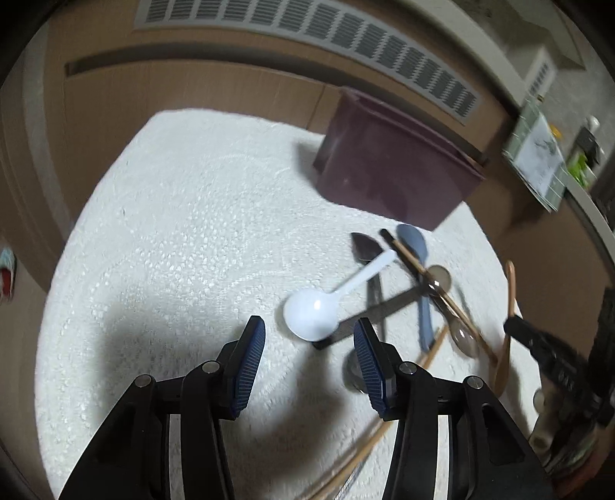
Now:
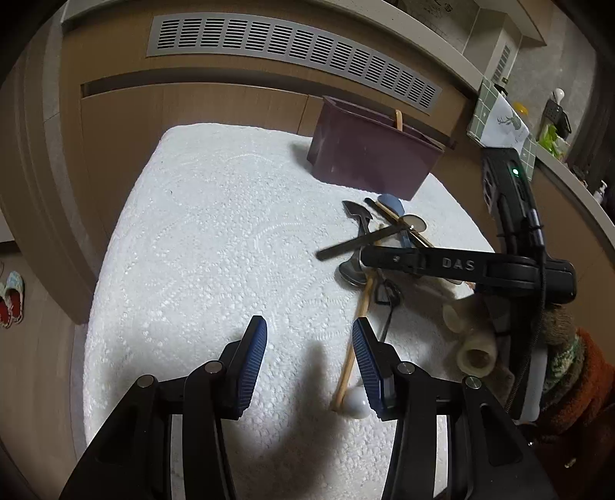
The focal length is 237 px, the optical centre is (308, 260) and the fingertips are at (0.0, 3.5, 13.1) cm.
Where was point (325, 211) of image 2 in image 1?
[325, 251]
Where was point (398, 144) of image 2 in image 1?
[429, 159]
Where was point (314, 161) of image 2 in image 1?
[322, 169]
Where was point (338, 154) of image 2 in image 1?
[353, 163]
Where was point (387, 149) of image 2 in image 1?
[415, 165]
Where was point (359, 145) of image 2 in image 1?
[381, 155]
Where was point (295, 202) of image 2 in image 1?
[286, 234]
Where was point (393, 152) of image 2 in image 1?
[422, 170]
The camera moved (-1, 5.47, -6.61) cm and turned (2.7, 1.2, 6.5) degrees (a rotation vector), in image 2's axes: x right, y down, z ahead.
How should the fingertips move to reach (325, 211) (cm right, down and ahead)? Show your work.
Same point in image 1: (325, 251)
Lens distortion: small
Without the rotation = (325, 251) rotated by (-2.7, -1.2, -6.5) degrees = (320, 261)
Shift in y = 261 - 211 = 50 px
Pixels from centre = 261 - 260 = 1 px
Depth = (focal length * move down - pixels from centre * move ahead) / shift = (237 * 5.47 - 1 * (-6.61)) / 50 = (1296.39 - (-6.61)) / 50 = 1303 / 50 = 26.1 cm
Right of the camera = (x - centre x) * depth / focal length = (325 - 308) * 26.1 / 237 = 1.9 cm
Down from the camera = (y - centre y) * depth / focal length = (211 - 260) * 26.1 / 237 = -5.4 cm
From the fingertips = (right, down, depth) - fingertips = (1.9, -5.4, 26.1) - (0.0, 3.5, 13.1) = (1.9, -8.9, 13.0) cm
Is that point where the fingertips would close? no
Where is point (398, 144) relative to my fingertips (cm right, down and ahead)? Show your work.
Same point in image 1: (429, 159)
Lens distortion: too large to triangulate
Depth ≈ 27.2 cm
Right of the camera ≈ 12.0 cm
Down from the camera ≈ -15.4 cm
From the fingertips = (right, down, depth) - fingertips = (12.0, -15.4, 27.2) - (0.0, 3.5, 13.1) = (12.0, -18.9, 14.1) cm
Is that point where the fingertips would close? no
